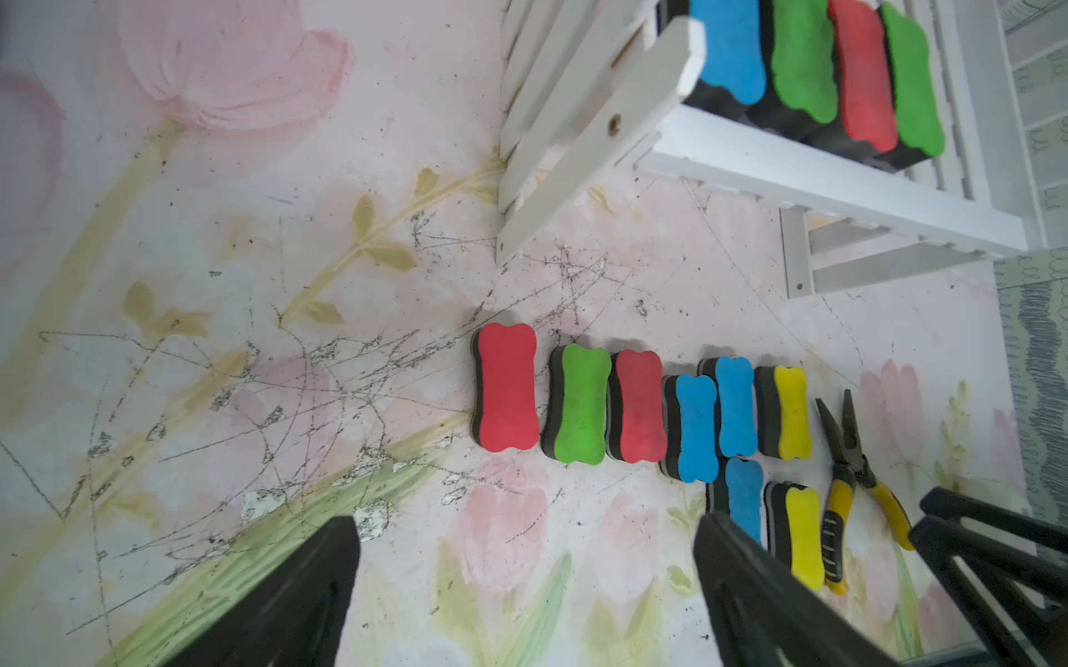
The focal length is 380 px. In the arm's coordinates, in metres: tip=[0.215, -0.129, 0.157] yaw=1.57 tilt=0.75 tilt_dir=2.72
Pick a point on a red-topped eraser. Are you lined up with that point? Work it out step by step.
Red-topped eraser: at (502, 346)
Where the gripper would land if lowered vertically: (443, 462)
Offset right in the picture ≈ 0.030 m
Offset up in the picture ≈ 0.064 m
Picture right, in the arm's axes = (cos(yaw), sin(yaw)) = (cos(1.57), sin(1.57)) = (0.001, 1.000)
Picture up, in the arm's axes = (-sin(yaw), cos(yaw)) = (-1.000, 0.001)
Move = offset right × picture right + offset up × picture up = 0.030 × (0.001, 1.000) + 0.064 × (-1.000, 0.001) = (-0.064, 0.030) m
New position = tip + move = (0.215, -0.129) + (-0.064, 0.030) = (0.151, -0.099) m
Distance to move = √((-0.064)² + 0.030²) = 0.071 m
Lined up (within 0.02 m)? 0.071 ≥ 0.02, so no
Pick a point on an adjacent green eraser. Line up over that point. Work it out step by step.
Adjacent green eraser: at (573, 438)
Where the gripper would land if lowered vertically: (443, 462)
Offset right in the picture ≈ 0.077 m
Offset up in the picture ≈ 0.012 m
Picture right, in the arm's axes = (cos(yaw), sin(yaw)) = (cos(1.57), sin(1.57)) = (0.001, 1.000)
Picture up, in the arm's axes = (-sin(yaw), cos(yaw)) = (-1.000, 0.001)
Move = offset right × picture right + offset up × picture up = 0.077 × (0.001, 1.000) + 0.012 × (-1.000, 0.001) = (-0.012, 0.077) m
New position = tip + move = (0.215, -0.129) + (-0.012, 0.077) = (0.203, -0.052) m
Distance to move = √((-0.012)² + 0.077²) = 0.078 m
Lined up already (within 0.02 m)? 0.078 ≥ 0.02, so no
